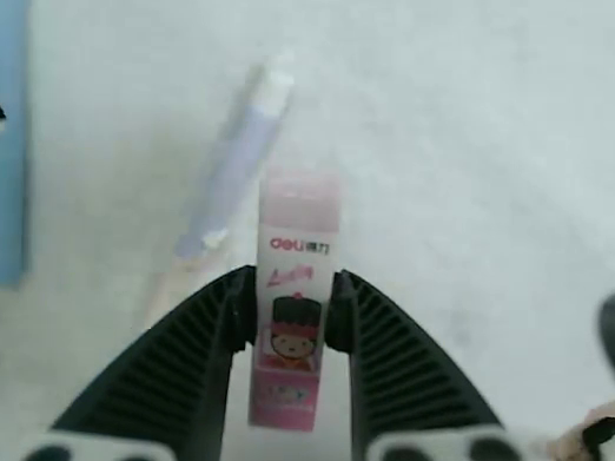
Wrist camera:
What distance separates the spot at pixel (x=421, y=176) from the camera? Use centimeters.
20.2 cm or so.

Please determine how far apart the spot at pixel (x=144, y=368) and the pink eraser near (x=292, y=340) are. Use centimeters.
Straight line: 4.2 cm.

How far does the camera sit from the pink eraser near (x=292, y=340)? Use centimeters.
The pink eraser near (x=292, y=340) sits about 13.1 cm away.

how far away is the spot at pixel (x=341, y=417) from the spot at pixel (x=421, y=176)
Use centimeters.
Straight line: 12.7 cm.

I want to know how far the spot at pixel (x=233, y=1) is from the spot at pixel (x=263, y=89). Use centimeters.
Around 2.9 cm, point to point.

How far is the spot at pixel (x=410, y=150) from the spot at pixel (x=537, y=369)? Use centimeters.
12.6 cm

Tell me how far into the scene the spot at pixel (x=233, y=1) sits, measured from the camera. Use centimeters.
17.3 cm from the camera.

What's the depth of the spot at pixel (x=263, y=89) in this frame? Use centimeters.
Maybe 18.5 cm.

